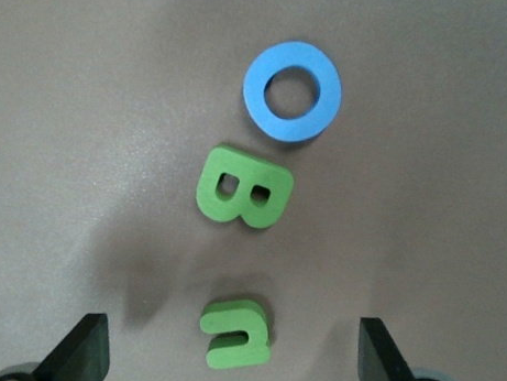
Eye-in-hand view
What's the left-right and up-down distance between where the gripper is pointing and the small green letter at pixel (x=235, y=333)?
Right 0.1 cm / up 0.2 cm.
